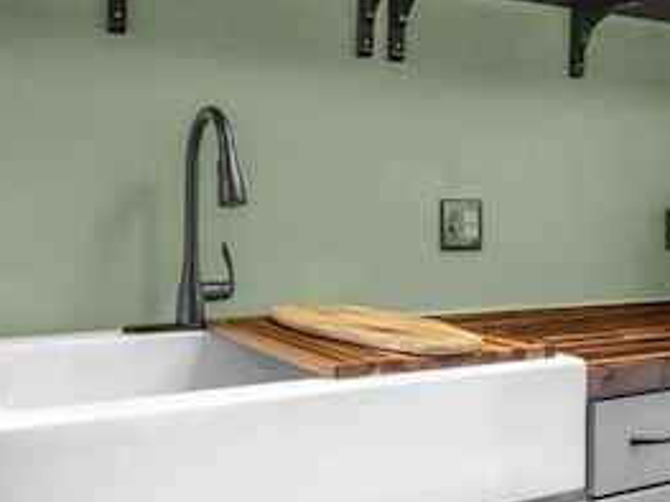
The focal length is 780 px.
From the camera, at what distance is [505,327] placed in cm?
166

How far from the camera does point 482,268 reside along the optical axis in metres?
1.84

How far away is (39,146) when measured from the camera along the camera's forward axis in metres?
1.34

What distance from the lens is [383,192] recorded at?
1701 millimetres

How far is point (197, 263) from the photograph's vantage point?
1372 millimetres

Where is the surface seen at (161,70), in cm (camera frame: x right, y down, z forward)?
(-33, -34, 145)

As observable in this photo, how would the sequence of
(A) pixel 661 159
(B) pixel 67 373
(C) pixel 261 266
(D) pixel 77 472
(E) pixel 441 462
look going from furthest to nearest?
(A) pixel 661 159, (C) pixel 261 266, (B) pixel 67 373, (E) pixel 441 462, (D) pixel 77 472

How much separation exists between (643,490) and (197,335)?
0.77 metres

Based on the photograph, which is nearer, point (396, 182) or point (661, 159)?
point (396, 182)

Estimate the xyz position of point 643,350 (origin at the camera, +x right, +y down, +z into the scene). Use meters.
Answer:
(0.51, 0.17, 1.37)

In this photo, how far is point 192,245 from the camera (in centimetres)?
136

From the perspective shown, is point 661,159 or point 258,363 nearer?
point 258,363

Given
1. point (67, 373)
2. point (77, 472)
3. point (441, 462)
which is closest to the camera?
point (77, 472)

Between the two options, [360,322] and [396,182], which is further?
[396,182]

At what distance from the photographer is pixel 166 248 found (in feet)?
4.79

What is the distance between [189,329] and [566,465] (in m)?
0.65

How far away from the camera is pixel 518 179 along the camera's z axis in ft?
6.22

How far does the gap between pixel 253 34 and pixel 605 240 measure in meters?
1.06

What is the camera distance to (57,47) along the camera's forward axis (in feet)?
4.44

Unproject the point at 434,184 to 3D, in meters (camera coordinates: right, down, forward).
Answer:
(0.22, -0.15, 1.77)

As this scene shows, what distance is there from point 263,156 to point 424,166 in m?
0.39

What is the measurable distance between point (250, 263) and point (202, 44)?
44cm

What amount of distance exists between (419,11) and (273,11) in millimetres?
363
